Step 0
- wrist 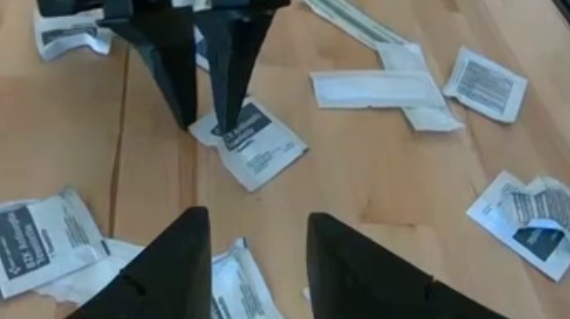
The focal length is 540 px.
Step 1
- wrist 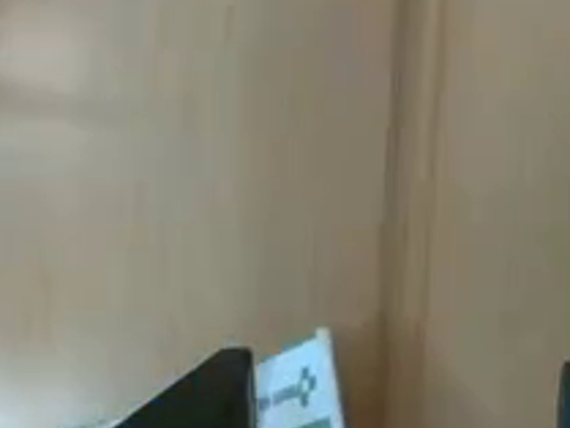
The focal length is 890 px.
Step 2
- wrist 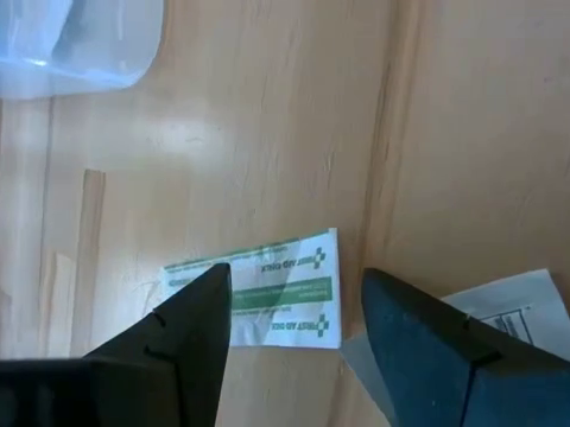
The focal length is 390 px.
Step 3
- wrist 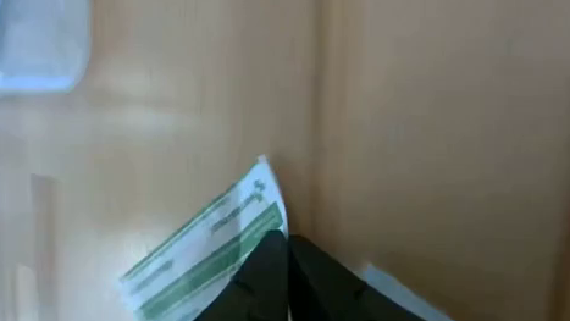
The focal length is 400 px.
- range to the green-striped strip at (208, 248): 136 mm
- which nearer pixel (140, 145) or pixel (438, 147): pixel (438, 147)
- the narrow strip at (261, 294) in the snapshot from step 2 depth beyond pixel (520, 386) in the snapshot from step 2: 85 mm
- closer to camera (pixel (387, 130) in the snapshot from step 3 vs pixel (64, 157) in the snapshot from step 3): pixel (387, 130) in the snapshot from step 3
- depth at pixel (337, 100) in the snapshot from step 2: 126 mm
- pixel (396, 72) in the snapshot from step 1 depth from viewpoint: 148 mm
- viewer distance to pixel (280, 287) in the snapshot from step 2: 133 mm
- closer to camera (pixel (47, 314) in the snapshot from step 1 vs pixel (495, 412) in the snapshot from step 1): pixel (495, 412) in the snapshot from step 1
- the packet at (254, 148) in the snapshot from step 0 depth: 320 mm
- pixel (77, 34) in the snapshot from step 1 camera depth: 187 mm
